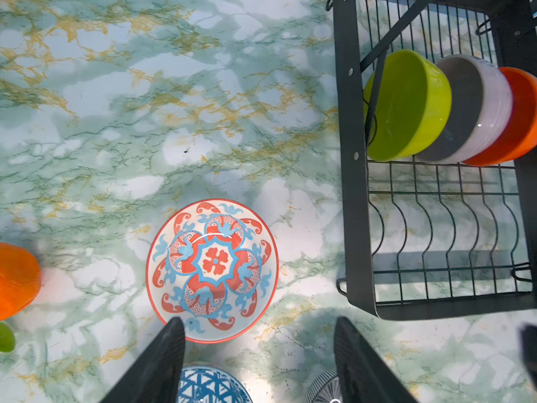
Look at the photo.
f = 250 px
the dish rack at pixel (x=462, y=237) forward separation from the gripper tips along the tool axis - 226 millimeters
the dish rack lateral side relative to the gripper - Right
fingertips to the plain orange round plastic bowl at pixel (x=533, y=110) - Right 296 millimeters; up 39 millimeters; forward 208 millimeters
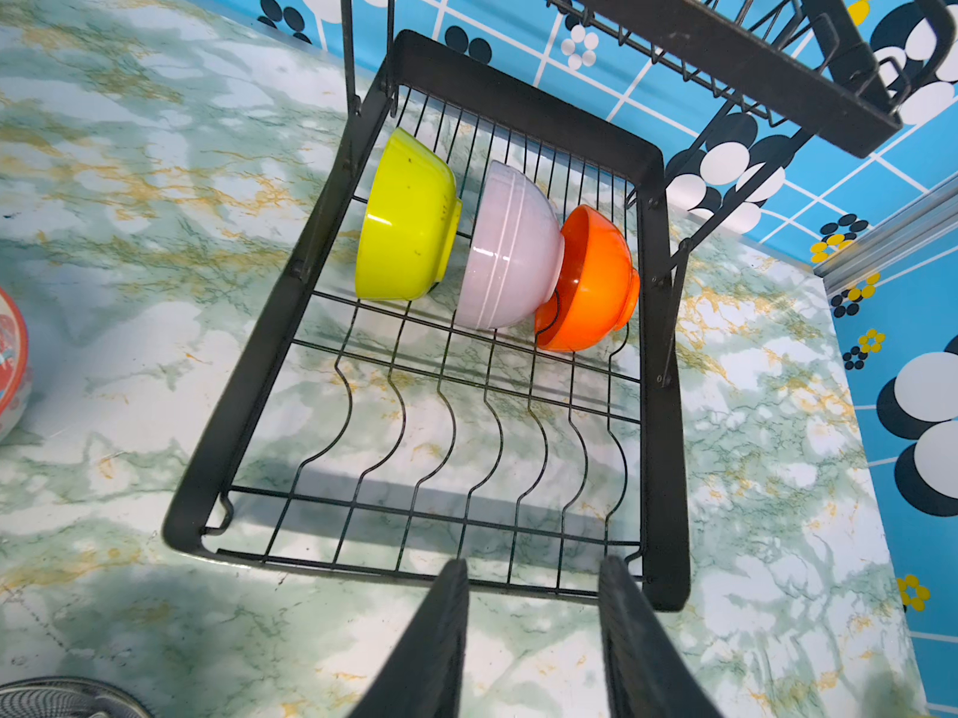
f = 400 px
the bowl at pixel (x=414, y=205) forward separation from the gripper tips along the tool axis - 198 millimeters
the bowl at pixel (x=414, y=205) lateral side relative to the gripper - Left
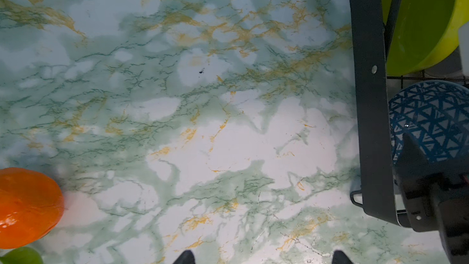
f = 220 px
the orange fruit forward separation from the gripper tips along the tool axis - 68 millimeters
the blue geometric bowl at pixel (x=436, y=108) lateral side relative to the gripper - Right
